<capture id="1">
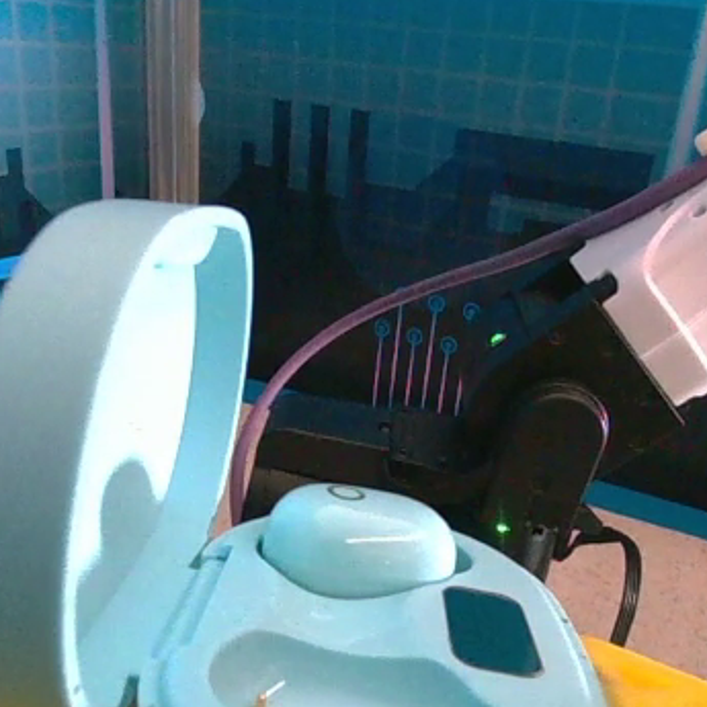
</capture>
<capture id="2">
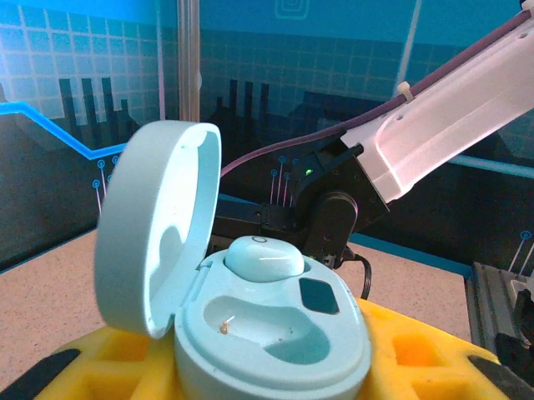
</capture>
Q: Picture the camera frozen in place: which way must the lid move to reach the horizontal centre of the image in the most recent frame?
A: right
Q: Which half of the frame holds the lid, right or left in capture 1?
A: left
